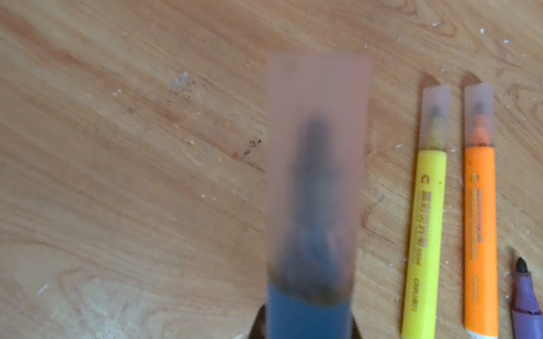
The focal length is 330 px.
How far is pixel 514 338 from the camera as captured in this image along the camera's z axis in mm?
189

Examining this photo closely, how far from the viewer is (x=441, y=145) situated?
0.18 metres

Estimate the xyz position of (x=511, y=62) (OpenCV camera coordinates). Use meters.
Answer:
(0.158, -0.066, 0.200)

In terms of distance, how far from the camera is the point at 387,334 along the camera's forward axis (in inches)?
7.11

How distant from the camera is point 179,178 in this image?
0.17 metres

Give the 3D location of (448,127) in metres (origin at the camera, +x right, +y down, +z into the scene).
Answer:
(0.104, -0.023, 0.185)

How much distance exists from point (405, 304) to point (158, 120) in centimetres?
15.8

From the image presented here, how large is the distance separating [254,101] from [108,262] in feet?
0.33

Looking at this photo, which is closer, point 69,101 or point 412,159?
point 69,101

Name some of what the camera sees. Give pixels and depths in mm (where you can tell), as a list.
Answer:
- clear cap (319, 157)
- yellow pen (423, 249): 175 mm
- table (22, 107): 165 mm
- orange pen (480, 239): 177 mm

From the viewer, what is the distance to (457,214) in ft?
0.62

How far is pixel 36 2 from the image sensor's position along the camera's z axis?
16.7 cm

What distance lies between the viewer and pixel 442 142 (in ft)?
0.59

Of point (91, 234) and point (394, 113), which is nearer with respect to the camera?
point (91, 234)

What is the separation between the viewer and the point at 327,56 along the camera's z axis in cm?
18.4

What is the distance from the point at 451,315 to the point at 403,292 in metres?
0.03

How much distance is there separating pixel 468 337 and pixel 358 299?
2.66 inches

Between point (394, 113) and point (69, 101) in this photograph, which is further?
point (394, 113)
